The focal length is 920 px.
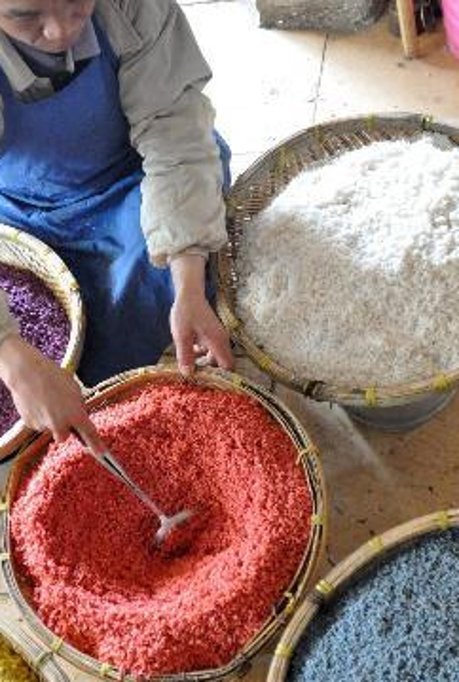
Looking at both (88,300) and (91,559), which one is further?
(88,300)

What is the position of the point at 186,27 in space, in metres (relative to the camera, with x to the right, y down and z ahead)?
(-0.07, -0.49, 1.46)

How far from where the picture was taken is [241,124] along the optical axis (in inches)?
88.0

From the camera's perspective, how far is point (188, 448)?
1381mm

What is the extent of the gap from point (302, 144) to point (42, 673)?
3.19 feet

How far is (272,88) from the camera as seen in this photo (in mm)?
2273

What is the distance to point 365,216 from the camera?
1.43m

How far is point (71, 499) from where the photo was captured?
4.40 feet

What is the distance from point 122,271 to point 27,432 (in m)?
0.33

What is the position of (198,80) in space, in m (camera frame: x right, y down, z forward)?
(-0.05, -0.41, 1.48)

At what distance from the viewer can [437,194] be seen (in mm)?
1408

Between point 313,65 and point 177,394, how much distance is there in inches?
46.8

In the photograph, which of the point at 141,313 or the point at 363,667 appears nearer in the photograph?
the point at 363,667

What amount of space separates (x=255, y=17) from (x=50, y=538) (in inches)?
63.6

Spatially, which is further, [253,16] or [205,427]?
[253,16]

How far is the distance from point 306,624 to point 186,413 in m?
0.36

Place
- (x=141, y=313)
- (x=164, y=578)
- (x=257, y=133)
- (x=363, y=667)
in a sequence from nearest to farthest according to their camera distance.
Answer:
(x=363, y=667) < (x=164, y=578) < (x=141, y=313) < (x=257, y=133)

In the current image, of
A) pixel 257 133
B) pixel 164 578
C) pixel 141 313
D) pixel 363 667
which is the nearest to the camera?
pixel 363 667

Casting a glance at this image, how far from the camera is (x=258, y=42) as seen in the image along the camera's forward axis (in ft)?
7.76

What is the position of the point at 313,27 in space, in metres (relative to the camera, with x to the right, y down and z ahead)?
(0.21, -0.78, 2.35)

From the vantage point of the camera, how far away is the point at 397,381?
51.9 inches

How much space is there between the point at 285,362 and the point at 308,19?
4.15 ft

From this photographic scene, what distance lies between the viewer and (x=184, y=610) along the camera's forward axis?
1.20 meters
